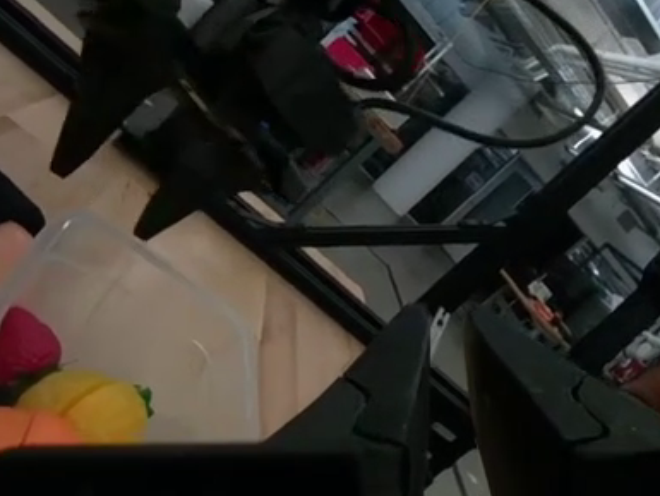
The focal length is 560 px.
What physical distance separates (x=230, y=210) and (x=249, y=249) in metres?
0.05

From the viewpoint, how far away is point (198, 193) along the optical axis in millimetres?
332

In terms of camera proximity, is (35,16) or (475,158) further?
(475,158)

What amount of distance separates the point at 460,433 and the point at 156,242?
543mm

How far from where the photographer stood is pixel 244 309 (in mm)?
569

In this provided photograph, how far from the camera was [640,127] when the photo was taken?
25.00 inches

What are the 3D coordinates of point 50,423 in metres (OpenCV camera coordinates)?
(-0.106, 0.067, 0.227)

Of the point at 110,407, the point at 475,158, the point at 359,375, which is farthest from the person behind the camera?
the point at 475,158

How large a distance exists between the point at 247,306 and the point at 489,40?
15.720 ft

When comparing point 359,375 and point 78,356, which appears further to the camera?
point 78,356

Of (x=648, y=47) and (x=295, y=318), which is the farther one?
(x=648, y=47)

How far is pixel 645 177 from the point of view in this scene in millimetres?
4726

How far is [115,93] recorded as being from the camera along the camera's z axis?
0.29 m

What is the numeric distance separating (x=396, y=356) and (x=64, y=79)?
2.037 ft

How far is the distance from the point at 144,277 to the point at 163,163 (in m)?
0.34

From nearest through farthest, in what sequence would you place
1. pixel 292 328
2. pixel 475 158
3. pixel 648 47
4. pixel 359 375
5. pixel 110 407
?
pixel 359 375, pixel 110 407, pixel 292 328, pixel 648 47, pixel 475 158

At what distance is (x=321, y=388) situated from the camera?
574 mm

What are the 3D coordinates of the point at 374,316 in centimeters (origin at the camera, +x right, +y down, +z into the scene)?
(6.6, 9.9, 79.9)

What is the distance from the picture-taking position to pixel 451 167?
478.2 cm

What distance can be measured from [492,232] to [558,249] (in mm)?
4390

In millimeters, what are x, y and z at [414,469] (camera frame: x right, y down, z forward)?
(11, 28, 69)

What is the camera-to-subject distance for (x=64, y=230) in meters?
0.29

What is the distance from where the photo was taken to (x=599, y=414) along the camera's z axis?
62 mm
